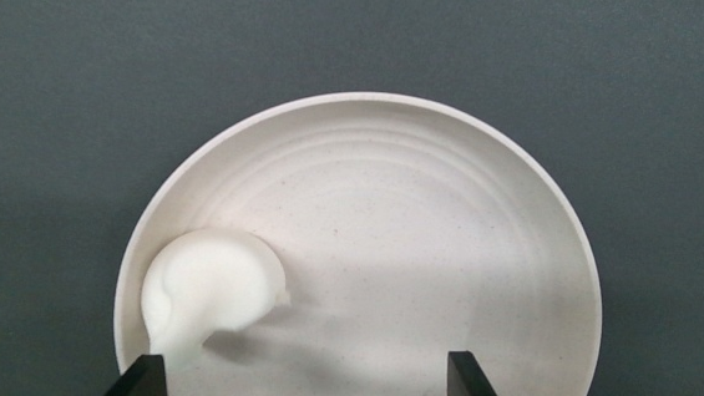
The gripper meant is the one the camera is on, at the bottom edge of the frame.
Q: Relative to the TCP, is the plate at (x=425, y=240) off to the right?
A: yes
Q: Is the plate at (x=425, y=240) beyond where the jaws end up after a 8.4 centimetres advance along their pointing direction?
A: no
